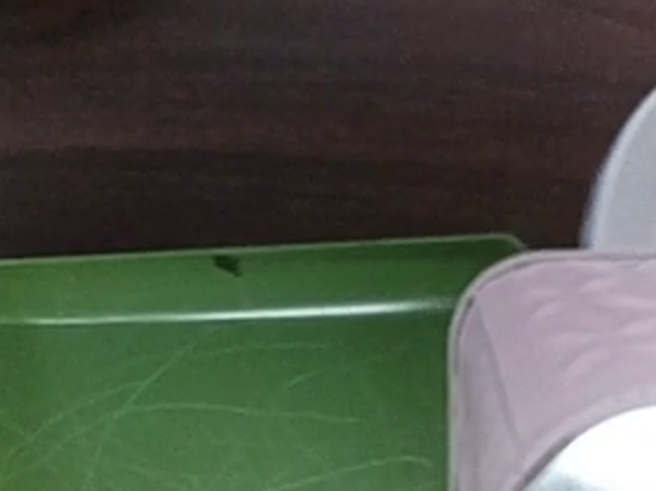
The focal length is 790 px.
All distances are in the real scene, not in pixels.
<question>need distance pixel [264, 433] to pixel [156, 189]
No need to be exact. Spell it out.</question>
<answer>Eight centimetres</answer>
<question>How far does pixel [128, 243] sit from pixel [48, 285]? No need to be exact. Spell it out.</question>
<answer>Four centimetres</answer>
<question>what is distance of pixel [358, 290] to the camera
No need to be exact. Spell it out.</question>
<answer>Twenty-three centimetres</answer>
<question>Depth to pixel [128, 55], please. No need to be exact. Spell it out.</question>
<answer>Twenty-six centimetres</answer>
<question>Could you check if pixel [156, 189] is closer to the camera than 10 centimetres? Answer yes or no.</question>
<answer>No</answer>
